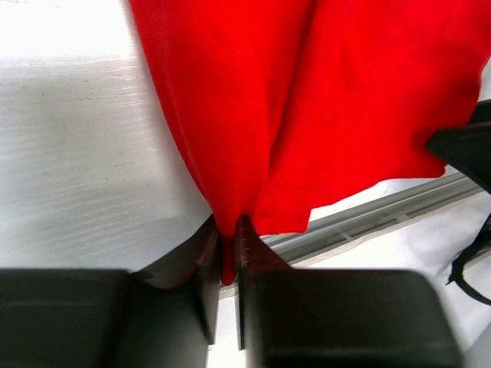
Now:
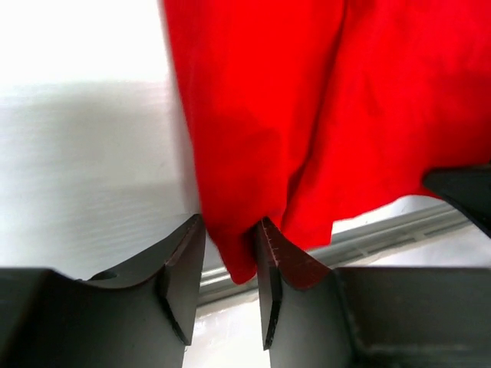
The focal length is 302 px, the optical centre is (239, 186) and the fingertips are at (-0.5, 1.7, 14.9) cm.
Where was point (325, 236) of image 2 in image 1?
[301, 225]
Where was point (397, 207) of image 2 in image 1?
[378, 188]
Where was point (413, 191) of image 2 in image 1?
[395, 172]
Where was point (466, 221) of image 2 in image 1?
[446, 198]
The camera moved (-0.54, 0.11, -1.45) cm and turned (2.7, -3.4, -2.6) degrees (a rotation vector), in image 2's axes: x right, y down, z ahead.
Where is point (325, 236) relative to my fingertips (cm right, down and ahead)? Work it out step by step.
In image 1: (301, 225)
Lens distortion: small
Corrected for the turn = (301, 225) rotated by (-2.7, 3.4, 2.6) degrees = (318, 243)
Parallax in x = 318 - 325 = -7 px, too small to triangulate
Depth by eye ~ 18.8 cm
Right of the camera = (x - centre x) * depth / focal length = (325 - 239) * 18.8 / 302 = 5.4 cm
Down from the camera = (y - centre y) * depth / focal length = (236 - 186) * 18.8 / 302 = 3.1 cm
Offset = (right, down, depth) - fingertips = (5.4, 3.1, 18.8) - (-0.5, 1.7, 14.9) = (5.9, 1.4, 3.9) cm
If I closed now, would that point be between the fingertips? no
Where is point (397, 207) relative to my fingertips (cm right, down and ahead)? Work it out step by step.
In image 1: (378, 188)
Lens distortion: small
Corrected for the turn = (378, 188) rotated by (-2.7, 3.4, 2.6) degrees = (400, 209)
Parallax in x = 400 - 397 = 3 px, too small to triangulate
Depth by eye ~ 21.6 cm
Right of the camera = (x - centre x) * depth / focal length = (397 - 239) * 21.6 / 302 = 11.3 cm
Down from the camera = (y - centre y) * depth / focal length = (207 - 186) * 21.6 / 302 = 1.5 cm
Offset = (right, down, depth) - fingertips = (11.3, 1.5, 21.6) - (-0.5, 1.7, 14.9) = (11.8, -0.2, 6.7) cm
If I closed now, would that point be between the fingertips? no
